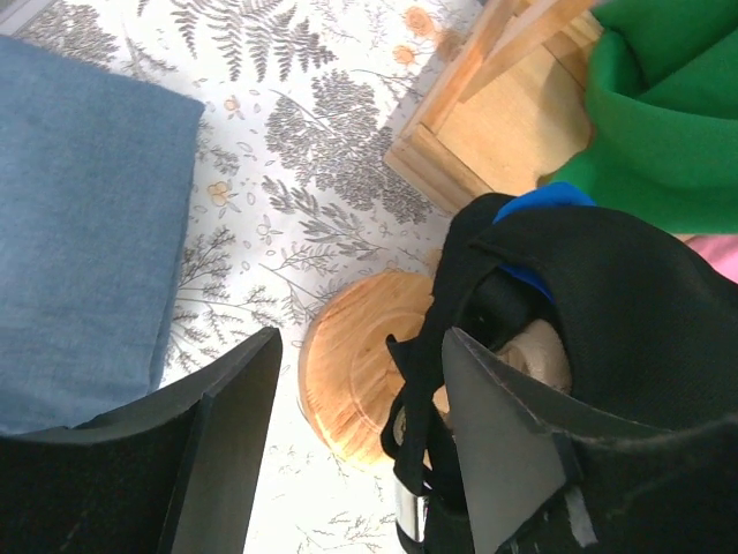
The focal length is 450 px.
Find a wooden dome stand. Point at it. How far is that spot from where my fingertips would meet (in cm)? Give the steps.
Where the fingertips would meet: at (360, 339), depth ≈ 14.9 cm
Wooden dome stand: at (347, 382), depth ≈ 32.2 cm
Forward = object depth − fingertip depth = 32.2 − 14.9 = 17.3 cm
Right of the fingertips ≈ -1.4 cm
Down from the fingertips ≈ 5.3 cm
Total distance = √(forward² + right² + down²) = √(17.3² + (-1.4)² + 5.3²) = 18.1 cm
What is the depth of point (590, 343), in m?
0.137
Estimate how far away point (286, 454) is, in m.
0.321
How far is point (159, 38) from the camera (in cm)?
30.9
